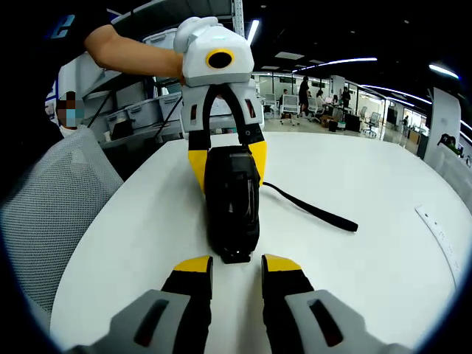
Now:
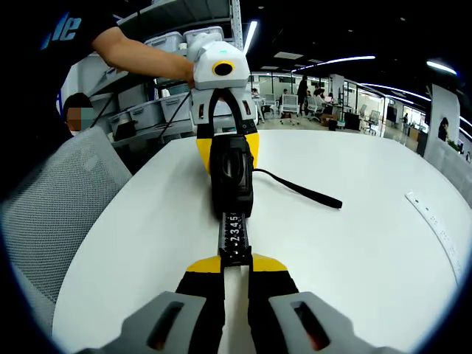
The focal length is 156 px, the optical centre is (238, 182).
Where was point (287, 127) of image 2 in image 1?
[288, 128]
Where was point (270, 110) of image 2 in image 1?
[270, 110]
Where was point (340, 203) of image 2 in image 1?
[356, 225]
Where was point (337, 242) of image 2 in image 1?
[350, 270]
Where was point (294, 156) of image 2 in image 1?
[301, 164]
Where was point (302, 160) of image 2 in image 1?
[310, 168]
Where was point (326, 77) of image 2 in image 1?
[327, 78]
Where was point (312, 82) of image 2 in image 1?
[312, 82]
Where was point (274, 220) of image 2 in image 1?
[282, 246]
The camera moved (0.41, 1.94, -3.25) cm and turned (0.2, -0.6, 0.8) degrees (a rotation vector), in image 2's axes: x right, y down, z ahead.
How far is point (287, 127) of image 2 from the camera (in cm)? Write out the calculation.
Match in image 1: (288, 128)
Lens distortion: too large to triangulate
Depth: about 352.7 cm
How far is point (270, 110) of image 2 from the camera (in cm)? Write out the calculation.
Match in image 1: (270, 110)
Lens distortion: too large to triangulate
Depth: about 415.9 cm
